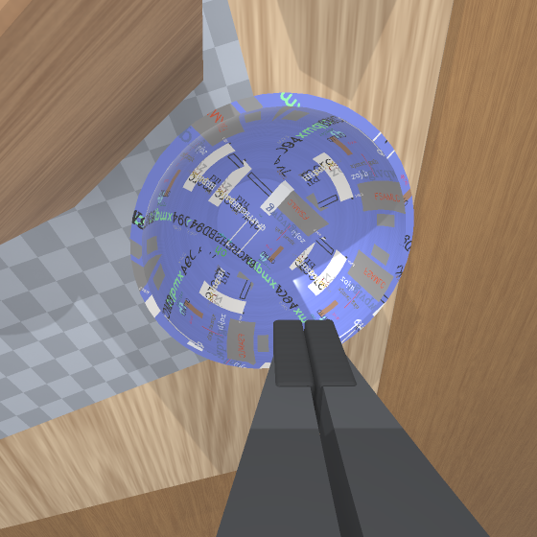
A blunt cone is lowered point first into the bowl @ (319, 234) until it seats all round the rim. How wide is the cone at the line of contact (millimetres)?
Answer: 116 millimeters
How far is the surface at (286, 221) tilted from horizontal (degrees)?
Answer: 0 deg
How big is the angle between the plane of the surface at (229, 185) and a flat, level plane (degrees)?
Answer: 41 deg
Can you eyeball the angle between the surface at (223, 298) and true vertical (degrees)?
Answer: 34 deg
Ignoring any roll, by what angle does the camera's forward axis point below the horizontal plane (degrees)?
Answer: 62 deg
